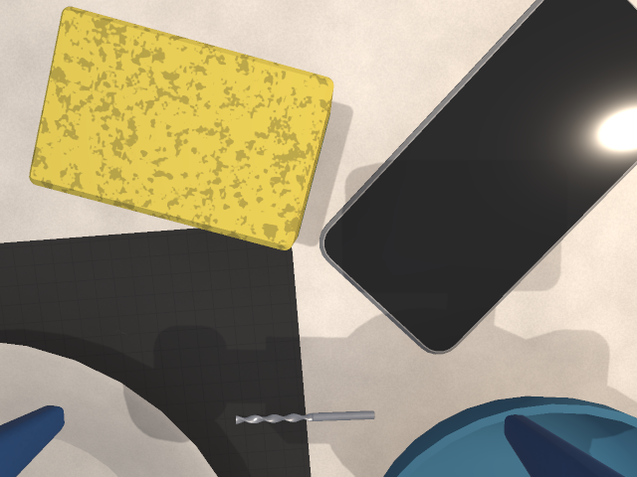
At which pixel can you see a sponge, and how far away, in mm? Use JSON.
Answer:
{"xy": [180, 129], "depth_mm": 119}

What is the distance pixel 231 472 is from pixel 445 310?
0.390ft

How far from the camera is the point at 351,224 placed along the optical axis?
151 mm

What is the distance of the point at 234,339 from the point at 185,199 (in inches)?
2.79

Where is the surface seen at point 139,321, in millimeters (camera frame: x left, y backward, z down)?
(77, -163, 36)

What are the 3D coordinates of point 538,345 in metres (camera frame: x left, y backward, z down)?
(-0.096, -0.164, 0.046)

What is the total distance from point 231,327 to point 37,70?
0.435ft

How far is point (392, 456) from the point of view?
168 millimetres

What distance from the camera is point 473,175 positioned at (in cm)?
15.0

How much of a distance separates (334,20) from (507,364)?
0.162m

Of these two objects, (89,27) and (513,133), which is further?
(513,133)

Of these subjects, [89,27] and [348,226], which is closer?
[89,27]

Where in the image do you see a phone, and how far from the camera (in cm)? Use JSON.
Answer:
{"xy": [496, 172], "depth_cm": 14.9}

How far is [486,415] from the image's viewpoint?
0.127 metres

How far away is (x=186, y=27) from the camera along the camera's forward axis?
0.501ft

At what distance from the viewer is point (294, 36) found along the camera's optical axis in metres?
0.153

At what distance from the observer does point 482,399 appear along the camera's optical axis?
0.544 ft

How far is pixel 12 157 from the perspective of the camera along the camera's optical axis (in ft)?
0.515
